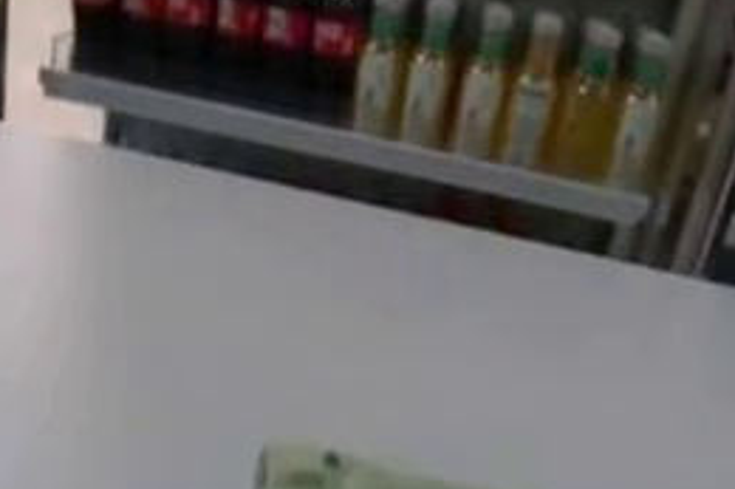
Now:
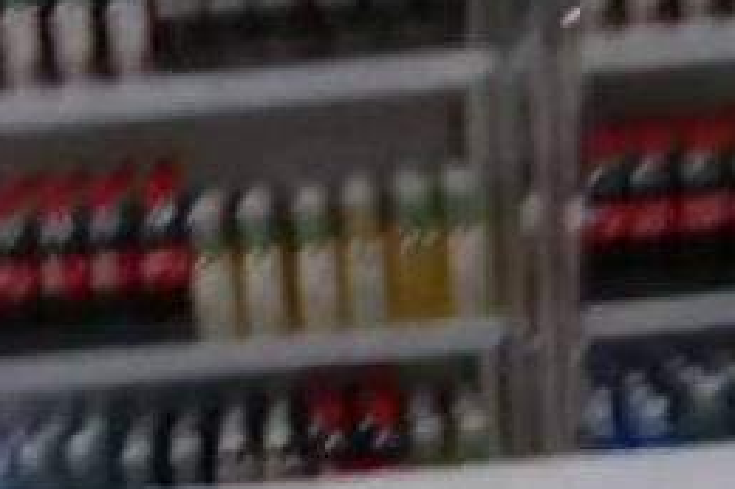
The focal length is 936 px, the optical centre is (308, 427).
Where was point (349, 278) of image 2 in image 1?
[511, 109]
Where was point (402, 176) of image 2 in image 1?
[598, 23]
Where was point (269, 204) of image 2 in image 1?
[456, 11]
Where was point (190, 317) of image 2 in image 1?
[348, 101]
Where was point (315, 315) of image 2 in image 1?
[466, 136]
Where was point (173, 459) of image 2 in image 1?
hidden
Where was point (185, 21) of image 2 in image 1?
out of view
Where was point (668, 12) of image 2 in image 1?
out of view
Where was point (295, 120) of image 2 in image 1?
out of view
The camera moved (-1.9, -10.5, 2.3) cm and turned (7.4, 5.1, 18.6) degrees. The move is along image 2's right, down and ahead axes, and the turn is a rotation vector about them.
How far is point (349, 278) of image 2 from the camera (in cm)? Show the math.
In image 1: (511, 109)
Lens distortion: small
With the camera's turn undone = (511, 109) rotated by (-7.4, -5.1, -18.6) degrees = (333, 207)
Parallax in y = 207 - 278 = -71 px
Pixels from centre = 207 - 427 = -220 px
Depth = (focal length × move down - pixels from centre × move ahead) / parallax = (936 × (-10.5) - (-220) × 2.3) / (-71) = (-9828 - (-506)) / (-71) = -9322 / (-71) = 131.3 cm
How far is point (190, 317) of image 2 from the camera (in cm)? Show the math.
In image 1: (348, 101)
Lens distortion: small
With the camera's turn undone = (348, 101) rotated by (-7.4, -5.1, -18.6) degrees = (182, 246)
Parallax in y = 246 - 317 = -71 px
Pixels from centre = 246 - 427 = -181 px
Depth = (focal length × move down - pixels from centre × move ahead) / parallax = (936 × (-10.5) - (-181) × 2.3) / (-71) = (-9828 - (-416.3)) / (-71) = -9411.7 / (-71) = 132.6 cm
